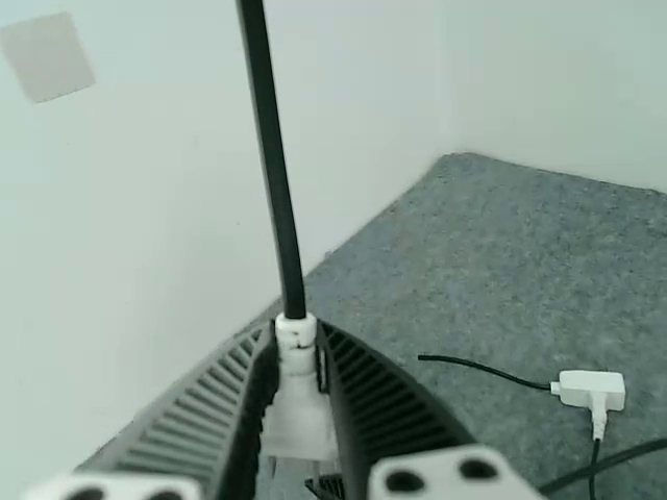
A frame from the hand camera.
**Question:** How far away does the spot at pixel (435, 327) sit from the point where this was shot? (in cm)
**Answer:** Somewhere near 52.8 centimeters.

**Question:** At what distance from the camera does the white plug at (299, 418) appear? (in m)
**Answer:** Looks like 0.127 meters.

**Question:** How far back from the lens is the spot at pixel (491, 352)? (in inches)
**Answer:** The depth is 19.2 inches.

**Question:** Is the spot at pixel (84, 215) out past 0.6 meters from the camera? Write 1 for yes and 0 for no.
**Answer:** 0

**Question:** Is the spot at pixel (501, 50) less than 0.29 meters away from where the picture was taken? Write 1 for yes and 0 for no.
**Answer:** 0

